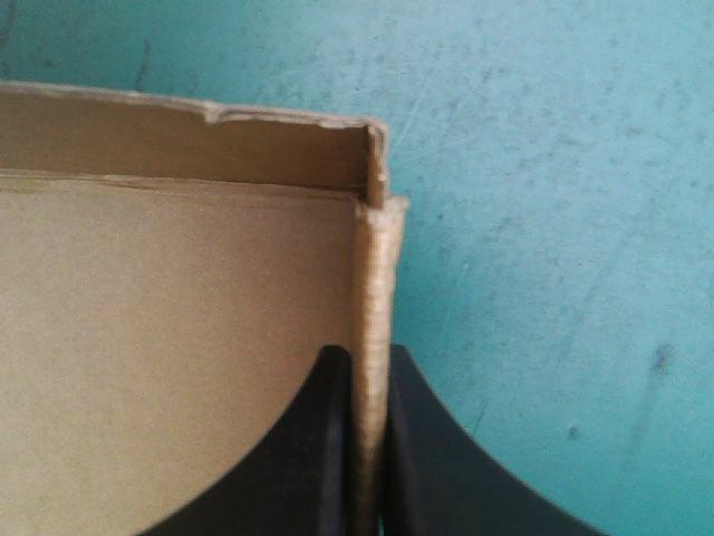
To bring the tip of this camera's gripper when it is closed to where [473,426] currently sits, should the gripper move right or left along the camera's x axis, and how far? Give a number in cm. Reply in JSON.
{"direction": "right", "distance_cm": 3.6}

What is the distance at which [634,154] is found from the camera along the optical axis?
167 millimetres

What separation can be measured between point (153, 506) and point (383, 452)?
100mm

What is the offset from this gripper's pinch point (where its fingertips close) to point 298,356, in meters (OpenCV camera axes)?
(-0.017, -0.001, 0.027)

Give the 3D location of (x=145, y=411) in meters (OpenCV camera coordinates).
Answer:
(-0.057, 0.046, 0.150)

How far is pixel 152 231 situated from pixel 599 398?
0.468 feet

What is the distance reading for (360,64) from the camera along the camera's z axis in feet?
0.528

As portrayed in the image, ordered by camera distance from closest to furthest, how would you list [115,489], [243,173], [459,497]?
[459,497]
[243,173]
[115,489]

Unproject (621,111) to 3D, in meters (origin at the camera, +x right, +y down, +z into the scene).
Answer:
(0.079, -0.039, 0.165)

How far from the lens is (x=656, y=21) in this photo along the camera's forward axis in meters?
0.160

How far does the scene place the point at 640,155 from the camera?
0.167m

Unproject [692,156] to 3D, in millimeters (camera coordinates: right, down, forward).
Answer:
(101, -26, 167)

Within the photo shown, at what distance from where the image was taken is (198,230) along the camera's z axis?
143mm

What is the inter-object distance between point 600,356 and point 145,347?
0.135m

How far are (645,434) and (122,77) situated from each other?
0.193 metres

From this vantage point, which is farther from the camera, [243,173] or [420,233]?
[420,233]

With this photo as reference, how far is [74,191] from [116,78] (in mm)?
39

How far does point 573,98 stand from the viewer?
165 mm

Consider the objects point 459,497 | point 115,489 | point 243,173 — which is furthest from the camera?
point 115,489

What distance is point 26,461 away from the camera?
0.156m

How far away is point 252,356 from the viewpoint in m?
0.149

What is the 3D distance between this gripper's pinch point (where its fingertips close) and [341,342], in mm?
27

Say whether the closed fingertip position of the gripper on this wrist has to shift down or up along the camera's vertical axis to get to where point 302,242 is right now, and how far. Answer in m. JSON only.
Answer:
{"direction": "up", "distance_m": 0.032}

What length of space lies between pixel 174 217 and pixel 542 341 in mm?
115

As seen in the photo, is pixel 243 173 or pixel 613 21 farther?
pixel 613 21

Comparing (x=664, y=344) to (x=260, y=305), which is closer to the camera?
(x=260, y=305)

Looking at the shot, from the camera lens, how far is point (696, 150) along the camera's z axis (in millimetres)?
166
